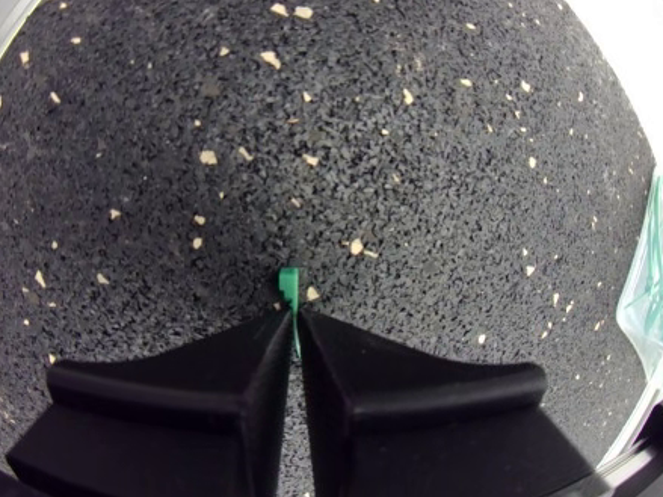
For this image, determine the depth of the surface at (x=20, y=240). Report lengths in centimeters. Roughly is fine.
Looks like 8 cm.
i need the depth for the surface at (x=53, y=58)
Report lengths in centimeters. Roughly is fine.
About 8 cm from the camera.
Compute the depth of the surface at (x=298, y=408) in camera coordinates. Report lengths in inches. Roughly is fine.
Depth: 5 in.
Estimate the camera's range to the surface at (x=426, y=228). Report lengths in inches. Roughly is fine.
I'd say 5 in.
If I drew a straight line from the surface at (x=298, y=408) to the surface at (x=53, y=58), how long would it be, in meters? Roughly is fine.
They're about 0.16 m apart.
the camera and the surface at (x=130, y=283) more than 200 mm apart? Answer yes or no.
no
